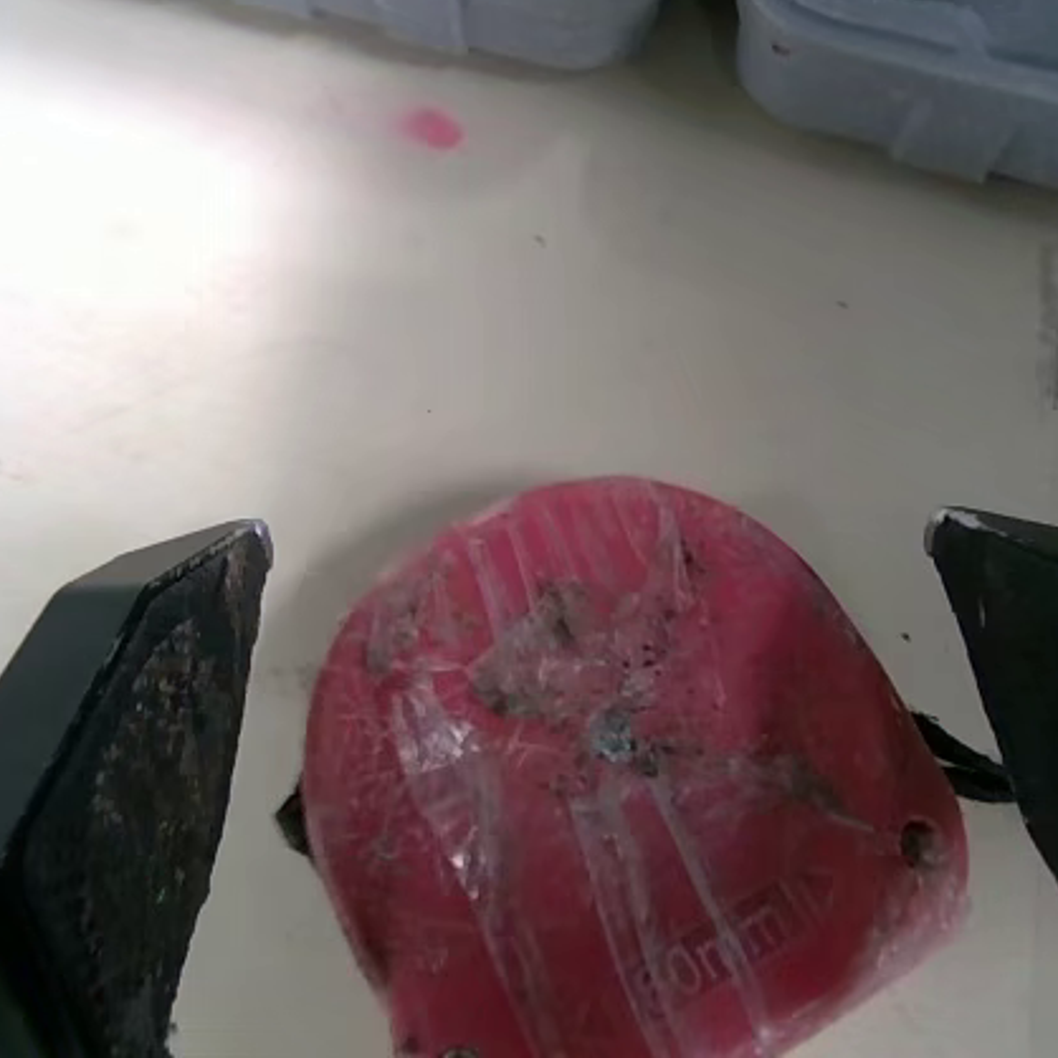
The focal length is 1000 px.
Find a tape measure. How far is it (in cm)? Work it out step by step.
Location: (623, 768)
Edge pixels: (335, 907), (883, 675)
Size in the image = √((883 − 335)² + (907 − 675)²) = 595 px
Physical size ≈ 5.3 cm
Depth = focal length × physical size / size in the image = 1000 × 5.3 / 595 = 8.9 cm
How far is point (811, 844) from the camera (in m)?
0.084
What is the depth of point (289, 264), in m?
0.127
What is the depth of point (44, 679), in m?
0.065
